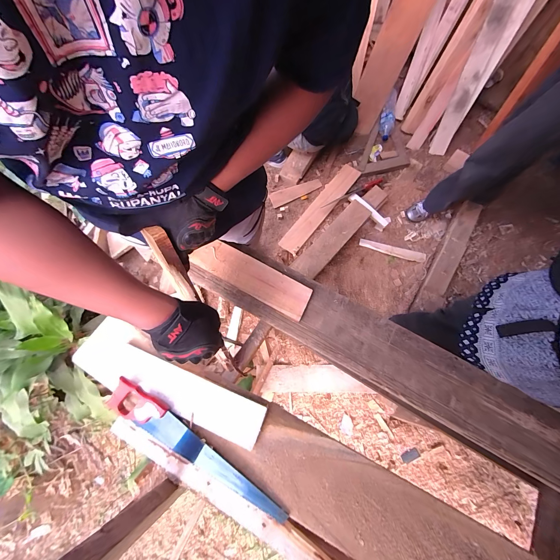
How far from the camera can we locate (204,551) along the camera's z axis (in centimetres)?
157.0

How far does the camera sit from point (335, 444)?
1.899 feet

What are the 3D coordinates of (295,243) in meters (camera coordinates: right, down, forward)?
(0.083, -0.192, 1.398)

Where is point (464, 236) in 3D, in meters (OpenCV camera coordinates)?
(0.922, -0.220, 1.319)

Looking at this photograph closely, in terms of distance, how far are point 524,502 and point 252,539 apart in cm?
137.1

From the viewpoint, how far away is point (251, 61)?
22.4 cm

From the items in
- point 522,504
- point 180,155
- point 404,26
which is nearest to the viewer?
point 180,155

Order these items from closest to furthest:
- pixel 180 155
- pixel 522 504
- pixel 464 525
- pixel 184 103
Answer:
pixel 184 103 → pixel 180 155 → pixel 464 525 → pixel 522 504

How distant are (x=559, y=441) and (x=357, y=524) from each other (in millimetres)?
476

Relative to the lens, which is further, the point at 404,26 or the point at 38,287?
the point at 404,26

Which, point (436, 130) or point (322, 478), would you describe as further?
point (436, 130)

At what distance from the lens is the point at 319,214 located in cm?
146.6

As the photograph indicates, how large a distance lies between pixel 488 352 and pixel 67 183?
0.79 m

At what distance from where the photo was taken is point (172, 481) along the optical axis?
582 millimetres

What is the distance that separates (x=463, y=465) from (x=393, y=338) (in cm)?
94.4

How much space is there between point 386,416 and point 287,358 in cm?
52.1

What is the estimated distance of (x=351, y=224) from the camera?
4.292ft

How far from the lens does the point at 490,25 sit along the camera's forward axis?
115.8 centimetres

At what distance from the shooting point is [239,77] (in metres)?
0.23

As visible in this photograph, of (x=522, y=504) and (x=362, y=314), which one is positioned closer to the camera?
(x=362, y=314)

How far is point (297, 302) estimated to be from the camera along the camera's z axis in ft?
2.14

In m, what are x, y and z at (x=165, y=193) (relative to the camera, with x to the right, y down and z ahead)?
(-0.147, -0.111, 0.339)

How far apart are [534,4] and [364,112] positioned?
0.75 meters
